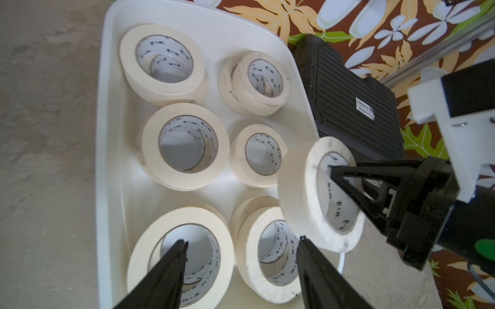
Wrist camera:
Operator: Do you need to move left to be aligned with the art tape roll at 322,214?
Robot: nope
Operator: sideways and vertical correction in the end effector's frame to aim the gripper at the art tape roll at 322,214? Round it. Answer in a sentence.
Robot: To center the art tape roll at 322,214 on the tool axis, the gripper moves 0.07 m to the right and 0.03 m down.
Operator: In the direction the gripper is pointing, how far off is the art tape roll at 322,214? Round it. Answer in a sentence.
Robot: In the pointing direction, the distance still to close between the jaws and the art tape roll at 322,214 is 0.06 m.
